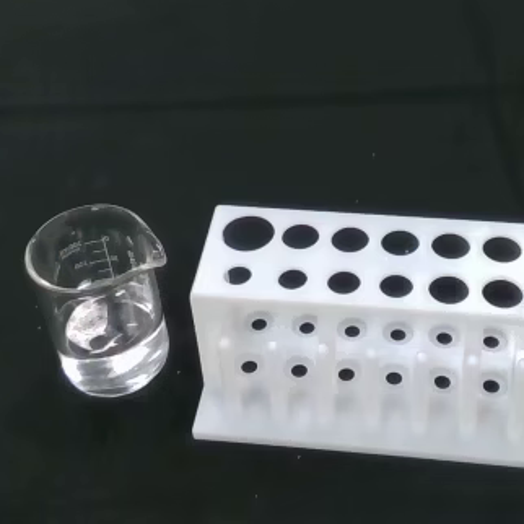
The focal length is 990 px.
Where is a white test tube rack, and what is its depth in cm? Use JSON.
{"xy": [397, 347], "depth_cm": 54.7}
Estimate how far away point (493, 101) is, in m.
0.80
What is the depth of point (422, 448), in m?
0.56
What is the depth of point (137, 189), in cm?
73.2
